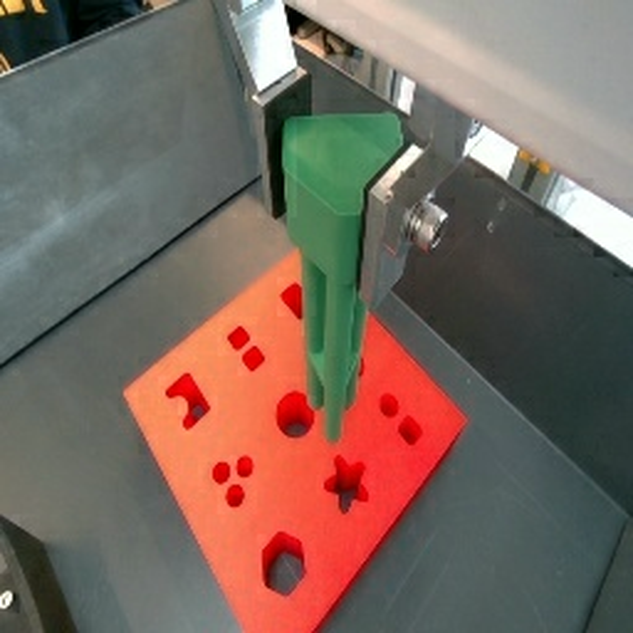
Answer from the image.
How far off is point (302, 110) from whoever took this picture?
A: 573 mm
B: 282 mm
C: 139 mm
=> C
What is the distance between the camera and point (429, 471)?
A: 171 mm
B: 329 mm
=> B
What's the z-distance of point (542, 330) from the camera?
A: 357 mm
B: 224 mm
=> A
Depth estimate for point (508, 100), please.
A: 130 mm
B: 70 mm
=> B
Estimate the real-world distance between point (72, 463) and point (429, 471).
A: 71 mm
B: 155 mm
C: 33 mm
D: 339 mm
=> D
